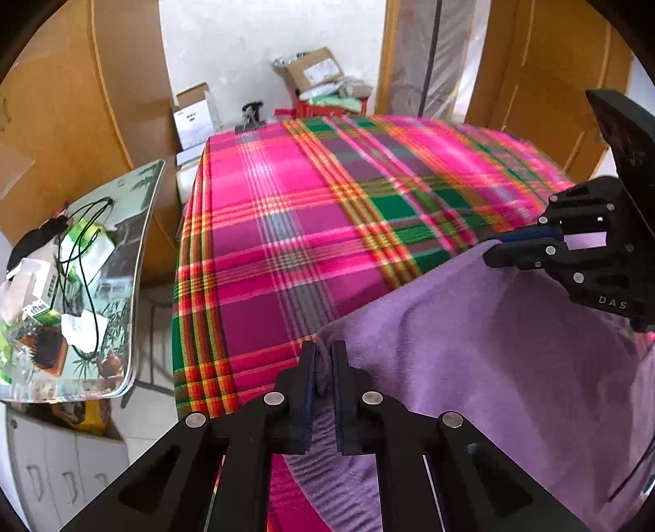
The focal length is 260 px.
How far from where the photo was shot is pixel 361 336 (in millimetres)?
133

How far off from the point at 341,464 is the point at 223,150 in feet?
1.17

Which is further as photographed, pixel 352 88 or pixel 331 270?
pixel 352 88

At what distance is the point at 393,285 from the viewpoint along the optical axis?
0.577 ft

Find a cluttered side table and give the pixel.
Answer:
(80, 287)

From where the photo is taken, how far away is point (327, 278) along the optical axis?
0.586 feet

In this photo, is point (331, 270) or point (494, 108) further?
point (494, 108)

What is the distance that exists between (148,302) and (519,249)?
3.917ft

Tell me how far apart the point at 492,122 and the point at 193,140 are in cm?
170.4

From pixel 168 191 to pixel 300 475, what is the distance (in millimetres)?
1015

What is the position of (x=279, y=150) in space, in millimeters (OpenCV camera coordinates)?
(-59, -144, 295)

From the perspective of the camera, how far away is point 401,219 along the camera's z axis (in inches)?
8.68

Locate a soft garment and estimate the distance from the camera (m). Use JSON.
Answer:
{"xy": [473, 370], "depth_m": 0.125}

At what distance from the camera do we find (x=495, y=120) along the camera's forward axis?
3.913 ft

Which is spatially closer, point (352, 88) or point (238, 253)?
point (238, 253)

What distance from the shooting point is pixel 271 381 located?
0.439 ft

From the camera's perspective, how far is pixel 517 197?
27.1 centimetres

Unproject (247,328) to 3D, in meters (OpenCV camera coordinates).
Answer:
(-0.050, 0.039, 0.153)

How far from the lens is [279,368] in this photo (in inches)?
5.47
